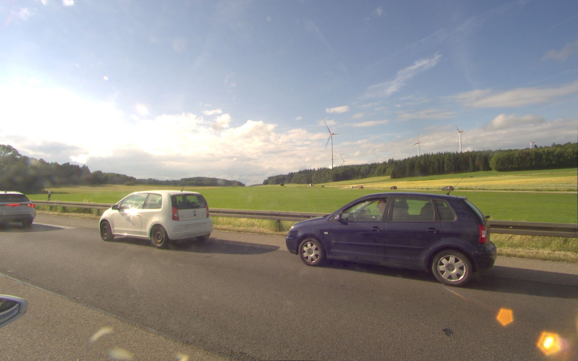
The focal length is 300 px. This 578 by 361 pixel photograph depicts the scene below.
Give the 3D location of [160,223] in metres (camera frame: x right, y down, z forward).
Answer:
(-3.27, 0.91, 7.51)

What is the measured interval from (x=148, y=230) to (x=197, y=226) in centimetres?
124

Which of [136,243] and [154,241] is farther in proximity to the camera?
[136,243]

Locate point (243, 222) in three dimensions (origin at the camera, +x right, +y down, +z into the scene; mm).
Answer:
(-2313, 1771, 14911)

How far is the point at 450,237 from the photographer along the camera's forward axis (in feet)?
15.1

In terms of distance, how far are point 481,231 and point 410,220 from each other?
4.69ft

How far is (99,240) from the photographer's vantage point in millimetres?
8661

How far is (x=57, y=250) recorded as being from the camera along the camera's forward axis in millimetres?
7202

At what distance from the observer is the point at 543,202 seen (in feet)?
150

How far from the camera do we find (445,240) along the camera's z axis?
4663 mm

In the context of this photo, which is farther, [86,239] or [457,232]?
[86,239]

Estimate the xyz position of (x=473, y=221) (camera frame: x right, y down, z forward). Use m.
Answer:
(2.80, 0.52, 4.50)

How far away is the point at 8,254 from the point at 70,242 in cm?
159

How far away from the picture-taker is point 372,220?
667cm

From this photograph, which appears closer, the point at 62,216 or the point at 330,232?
the point at 330,232

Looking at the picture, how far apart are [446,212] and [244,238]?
230 inches

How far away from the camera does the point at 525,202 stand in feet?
147

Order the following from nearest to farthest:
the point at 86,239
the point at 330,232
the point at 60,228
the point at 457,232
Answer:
the point at 457,232
the point at 330,232
the point at 86,239
the point at 60,228

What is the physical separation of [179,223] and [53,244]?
144 inches

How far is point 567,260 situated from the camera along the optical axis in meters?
6.26

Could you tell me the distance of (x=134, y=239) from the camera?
8.83 metres

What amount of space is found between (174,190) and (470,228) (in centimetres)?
700

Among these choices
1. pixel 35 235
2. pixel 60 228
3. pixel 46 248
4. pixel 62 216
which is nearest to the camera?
pixel 46 248
